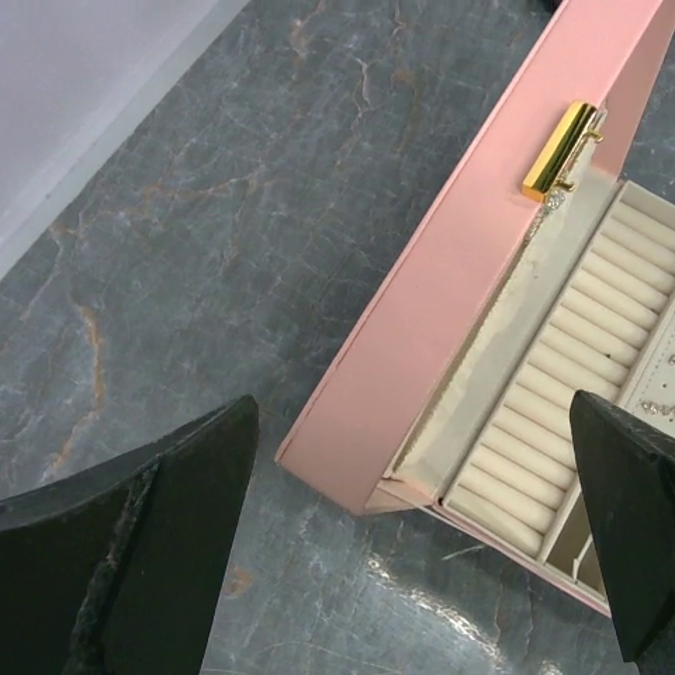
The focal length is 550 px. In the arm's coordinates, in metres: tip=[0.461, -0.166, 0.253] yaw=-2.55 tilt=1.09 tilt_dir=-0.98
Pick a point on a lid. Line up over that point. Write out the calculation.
Lid: at (369, 401)
Spot straight below the gripper: (412, 408)
Gap right in the picture ≈ -0.012 m
Gap up in the picture ≈ 0.001 m
Picture right, in the arm's axes = (cos(yaw), sin(yaw)) = (cos(-2.55), sin(-2.55)) = (-0.830, -0.558)
Picture up, in the arm's axes = (-sin(yaw), cos(yaw)) = (0.558, -0.830)
Move = gap right · picture right + gap up · picture up = -0.012 · (-0.830, -0.558) + 0.001 · (0.558, -0.830) = (0.011, 0.006) m
Target = tip + move = (0.461, -0.166) + (0.011, 0.006) = (0.472, -0.160) m
Length of the move = √(0.011² + 0.006²) = 0.013 m
Lined up already (within 0.02 m)? 0.013 < 0.02, so yes
